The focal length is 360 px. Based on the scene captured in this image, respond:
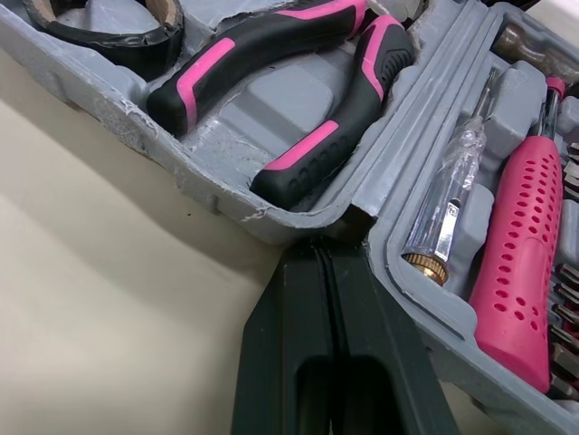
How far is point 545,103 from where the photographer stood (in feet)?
0.517

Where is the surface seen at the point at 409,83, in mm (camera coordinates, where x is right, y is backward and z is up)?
(44, -125, 48)

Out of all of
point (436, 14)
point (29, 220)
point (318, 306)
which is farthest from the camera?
point (436, 14)

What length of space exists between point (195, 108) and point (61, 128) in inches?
1.53

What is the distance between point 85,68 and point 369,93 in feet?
0.263

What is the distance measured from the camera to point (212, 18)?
112 millimetres

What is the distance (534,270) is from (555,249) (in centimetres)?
2.5

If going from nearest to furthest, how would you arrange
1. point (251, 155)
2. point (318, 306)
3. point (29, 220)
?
point (318, 306)
point (29, 220)
point (251, 155)

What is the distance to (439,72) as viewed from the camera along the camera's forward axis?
13.3 cm

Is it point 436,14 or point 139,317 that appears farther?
point 436,14

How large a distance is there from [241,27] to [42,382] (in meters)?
0.106

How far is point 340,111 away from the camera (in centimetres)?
10.8

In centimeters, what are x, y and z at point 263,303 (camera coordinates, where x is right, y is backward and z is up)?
(-0.5, -7.6, -1.8)

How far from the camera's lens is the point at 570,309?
109mm

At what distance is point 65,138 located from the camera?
0.320 feet

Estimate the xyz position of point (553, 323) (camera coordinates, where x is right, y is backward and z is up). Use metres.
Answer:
(0.081, -0.106, -0.031)

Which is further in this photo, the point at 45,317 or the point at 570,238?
the point at 570,238

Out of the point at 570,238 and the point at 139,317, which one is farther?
the point at 570,238

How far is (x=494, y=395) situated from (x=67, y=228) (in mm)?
110

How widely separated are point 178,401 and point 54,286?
1.52 inches

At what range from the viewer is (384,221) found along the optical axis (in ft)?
0.298

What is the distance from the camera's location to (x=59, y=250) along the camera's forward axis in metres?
0.085

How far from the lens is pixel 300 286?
72mm
